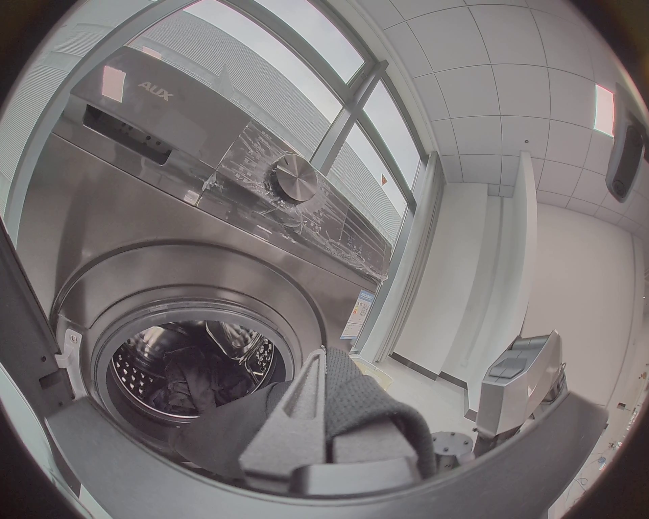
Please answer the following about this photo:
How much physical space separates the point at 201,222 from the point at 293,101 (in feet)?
3.995

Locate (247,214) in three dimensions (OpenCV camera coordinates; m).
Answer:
(-0.080, -0.046, 0.172)

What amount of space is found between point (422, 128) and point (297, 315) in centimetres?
260.4

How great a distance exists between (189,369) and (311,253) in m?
0.377

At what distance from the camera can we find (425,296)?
2176mm

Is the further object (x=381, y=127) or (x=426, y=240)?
(x=426, y=240)

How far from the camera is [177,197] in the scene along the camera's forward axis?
0.126 meters

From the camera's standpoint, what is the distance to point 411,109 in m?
1.515

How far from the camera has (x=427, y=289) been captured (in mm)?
2180

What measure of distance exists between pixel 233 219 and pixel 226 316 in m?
0.112

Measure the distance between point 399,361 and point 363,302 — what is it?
7.811ft

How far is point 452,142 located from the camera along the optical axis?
5.478 feet

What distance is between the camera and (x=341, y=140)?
1.016 m

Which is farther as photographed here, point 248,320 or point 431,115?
point 431,115

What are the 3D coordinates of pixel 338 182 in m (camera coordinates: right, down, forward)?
(0.108, -0.550, 1.208)

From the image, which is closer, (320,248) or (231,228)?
(231,228)

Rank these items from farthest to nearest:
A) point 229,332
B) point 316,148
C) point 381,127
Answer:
point 381,127 → point 316,148 → point 229,332

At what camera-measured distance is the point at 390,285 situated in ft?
6.214

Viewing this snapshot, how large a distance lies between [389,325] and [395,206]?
1.338m

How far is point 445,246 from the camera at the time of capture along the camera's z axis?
219.4cm

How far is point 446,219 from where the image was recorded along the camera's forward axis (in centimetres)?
227.1

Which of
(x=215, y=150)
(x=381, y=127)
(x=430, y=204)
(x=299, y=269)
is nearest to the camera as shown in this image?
(x=215, y=150)

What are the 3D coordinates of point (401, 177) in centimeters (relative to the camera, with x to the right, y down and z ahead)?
(86.1, -90.1, 175.9)
